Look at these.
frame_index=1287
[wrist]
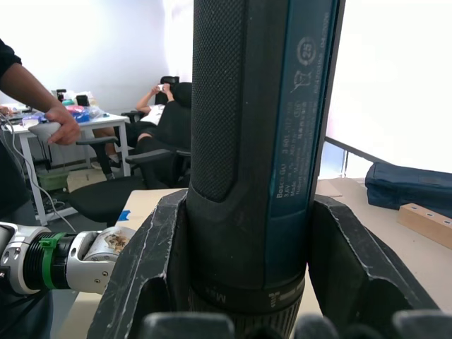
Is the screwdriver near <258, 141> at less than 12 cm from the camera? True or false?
true
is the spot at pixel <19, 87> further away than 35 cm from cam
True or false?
true
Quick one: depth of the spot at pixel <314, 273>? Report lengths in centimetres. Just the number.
8.0
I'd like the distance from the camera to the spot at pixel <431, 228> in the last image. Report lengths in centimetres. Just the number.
45.7
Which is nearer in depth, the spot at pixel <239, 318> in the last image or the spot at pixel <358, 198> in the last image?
spot at pixel <239, 318> in the last image
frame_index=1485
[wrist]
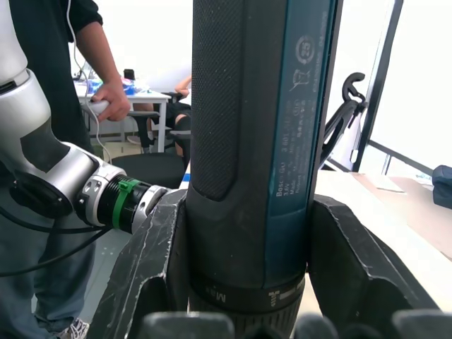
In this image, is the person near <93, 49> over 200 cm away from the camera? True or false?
false
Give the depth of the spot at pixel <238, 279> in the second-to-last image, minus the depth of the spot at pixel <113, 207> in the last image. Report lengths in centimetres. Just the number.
-20.1
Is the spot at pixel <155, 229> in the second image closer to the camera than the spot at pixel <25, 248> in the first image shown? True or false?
true
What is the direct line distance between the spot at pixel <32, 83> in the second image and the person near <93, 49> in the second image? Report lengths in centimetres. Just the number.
56.1
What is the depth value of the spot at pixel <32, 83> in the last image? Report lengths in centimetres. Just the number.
24.1
